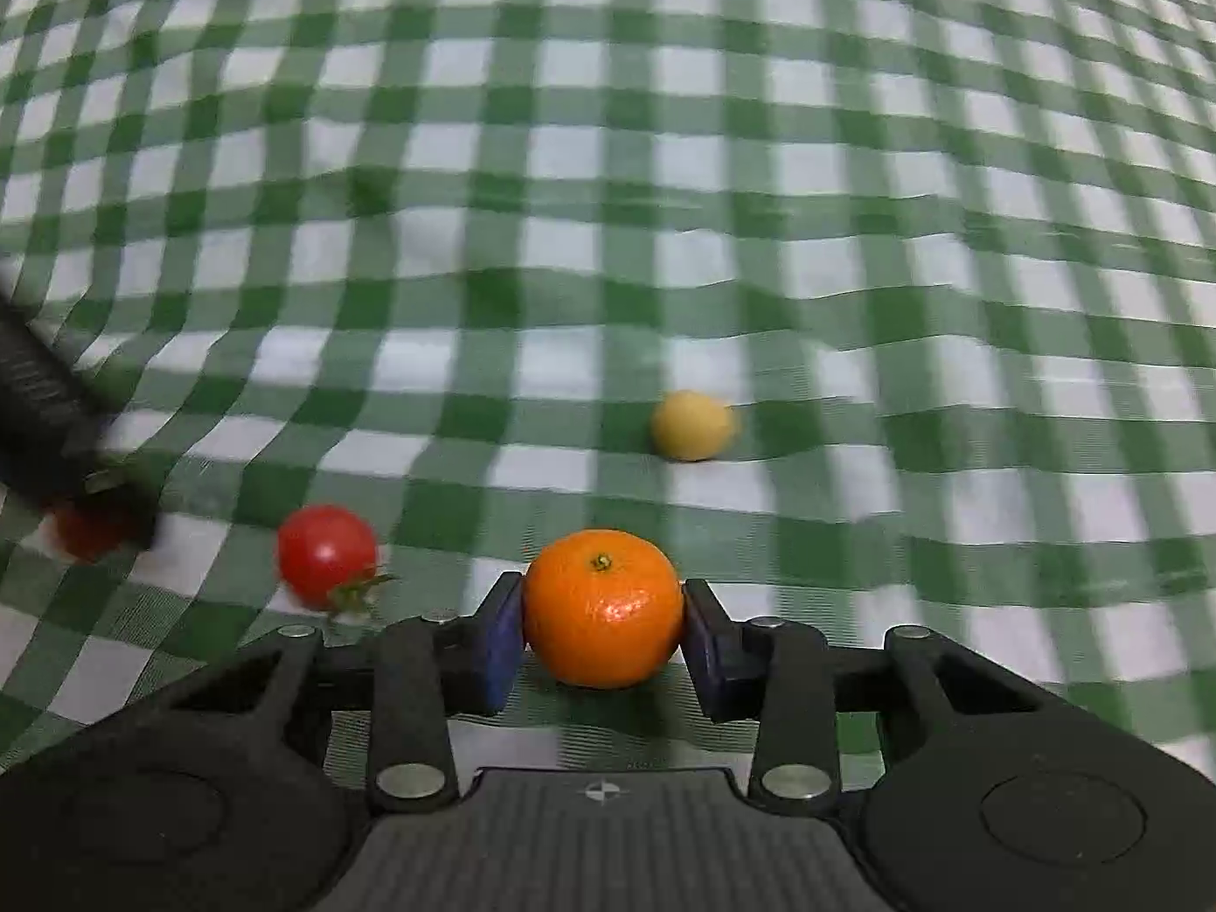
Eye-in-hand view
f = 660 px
- front-most of the orange @ [604, 603], the small yellow fruit: the orange
- width of the small yellow fruit in scene: 0.03 m
